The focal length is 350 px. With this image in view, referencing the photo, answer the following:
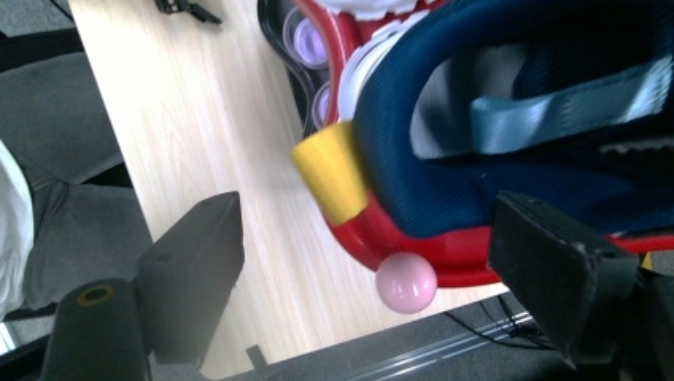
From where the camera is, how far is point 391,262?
0.177 m

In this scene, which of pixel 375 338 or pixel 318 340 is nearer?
pixel 318 340

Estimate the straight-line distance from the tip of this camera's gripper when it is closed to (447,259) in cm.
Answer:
11.2

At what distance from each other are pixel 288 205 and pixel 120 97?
0.266 m

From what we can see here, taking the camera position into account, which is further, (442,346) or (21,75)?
(442,346)

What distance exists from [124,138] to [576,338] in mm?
526

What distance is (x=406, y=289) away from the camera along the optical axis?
6.64 inches

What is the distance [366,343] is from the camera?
1.263 metres

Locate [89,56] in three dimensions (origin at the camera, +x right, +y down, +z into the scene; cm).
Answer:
(-31.7, -17.2, 44.1)

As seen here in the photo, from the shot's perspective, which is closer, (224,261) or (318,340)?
(224,261)

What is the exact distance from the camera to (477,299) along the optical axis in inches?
22.59

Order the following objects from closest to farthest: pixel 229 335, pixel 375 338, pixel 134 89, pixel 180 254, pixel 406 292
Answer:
pixel 180 254 < pixel 406 292 < pixel 134 89 < pixel 229 335 < pixel 375 338

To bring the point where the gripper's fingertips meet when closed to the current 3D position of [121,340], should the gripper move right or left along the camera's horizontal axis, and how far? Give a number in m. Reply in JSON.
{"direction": "left", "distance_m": 0.042}

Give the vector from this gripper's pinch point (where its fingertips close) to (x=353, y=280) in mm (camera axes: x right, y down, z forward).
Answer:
(18, 135, 429)

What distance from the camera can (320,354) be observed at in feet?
4.103

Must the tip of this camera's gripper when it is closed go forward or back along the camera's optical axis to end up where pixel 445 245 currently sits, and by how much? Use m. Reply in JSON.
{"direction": "forward", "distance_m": 0.089}

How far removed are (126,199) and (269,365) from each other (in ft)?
1.239

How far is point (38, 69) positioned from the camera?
546 millimetres

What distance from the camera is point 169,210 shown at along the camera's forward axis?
1.596ft

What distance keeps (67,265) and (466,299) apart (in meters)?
0.650

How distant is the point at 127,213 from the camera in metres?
0.584

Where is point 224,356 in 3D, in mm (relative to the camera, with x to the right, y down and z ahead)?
(-171, 256, 528)

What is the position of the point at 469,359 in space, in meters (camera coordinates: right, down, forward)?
(0.513, 0.654, 1.322)

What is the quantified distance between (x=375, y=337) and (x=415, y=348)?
16.3 cm

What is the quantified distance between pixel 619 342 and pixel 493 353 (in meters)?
1.506

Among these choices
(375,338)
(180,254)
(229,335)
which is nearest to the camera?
(180,254)

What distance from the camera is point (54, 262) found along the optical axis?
1.792 feet
